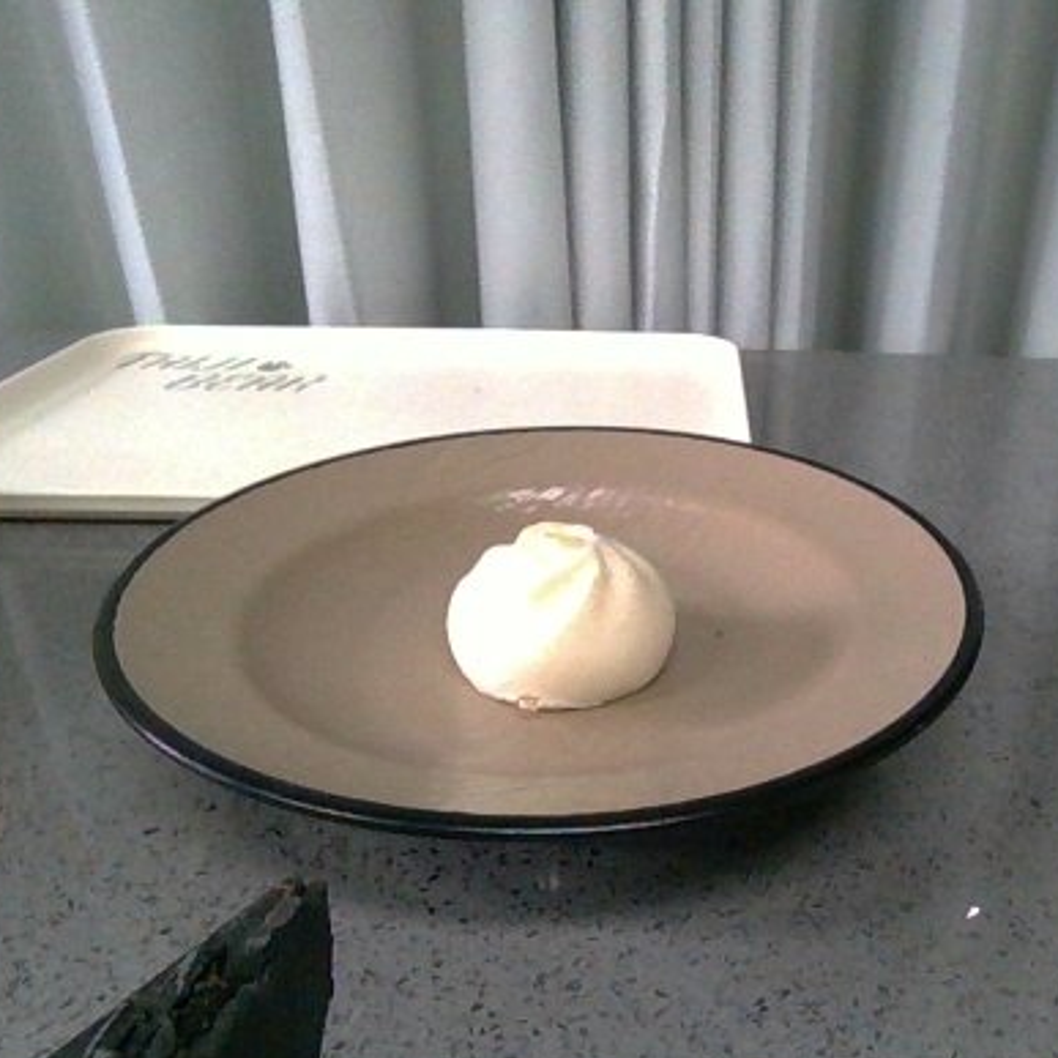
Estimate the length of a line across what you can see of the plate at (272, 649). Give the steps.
Physical size ≈ 21.0 cm
Edge pixels: (97, 632), (980, 632)
Apparent size = 980 - 97 = 883 px
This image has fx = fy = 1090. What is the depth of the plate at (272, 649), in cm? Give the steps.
Distance from the camera = focal length · physical size / apparent size = 1090 · 21.0 / 883 = 25.9 cm
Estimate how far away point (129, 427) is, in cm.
53.7
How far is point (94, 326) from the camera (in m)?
0.75
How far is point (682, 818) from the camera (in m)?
0.20
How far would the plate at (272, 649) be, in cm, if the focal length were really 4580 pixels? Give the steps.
Distance from the camera = focal length · physical size / apparent size = 4580 · 21.0 / 883 = 108.9 cm
